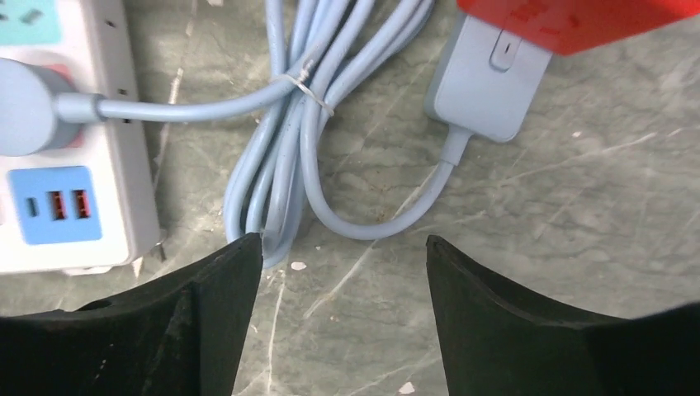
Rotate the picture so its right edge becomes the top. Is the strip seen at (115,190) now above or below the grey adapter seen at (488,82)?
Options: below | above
below
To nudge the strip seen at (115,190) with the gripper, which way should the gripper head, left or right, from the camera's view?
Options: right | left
left
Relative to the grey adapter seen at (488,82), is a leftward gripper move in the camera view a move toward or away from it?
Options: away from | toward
away from
